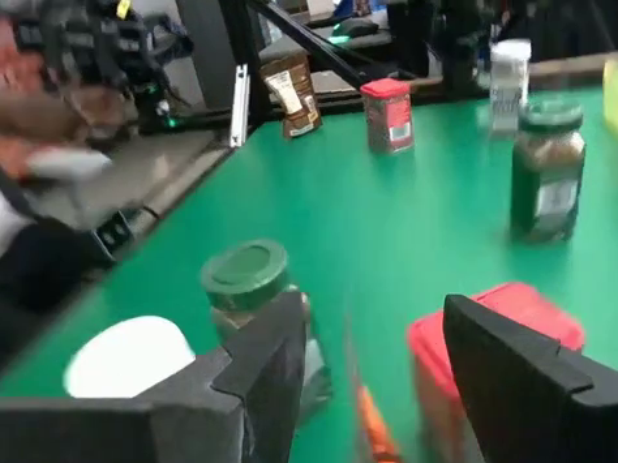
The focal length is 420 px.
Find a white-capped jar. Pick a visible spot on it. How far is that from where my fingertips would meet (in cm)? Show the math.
Where the fingertips would meet: at (378, 308), depth ≈ 10.9 cm
White-capped jar: at (509, 51), depth ≈ 50.4 cm
Ahead = object depth - fingertip depth = 50.4 - 10.9 = 39.5 cm
Right of the fingertips ≈ 19.5 cm
Down from the fingertips ≈ -24.0 cm
Straight-line distance = √(ahead² + right² + down²) = √(39.5² + 19.5² + (-24.0)²) = 50.2 cm
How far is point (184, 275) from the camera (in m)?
0.408
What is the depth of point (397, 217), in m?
0.431
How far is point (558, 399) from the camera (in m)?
0.059
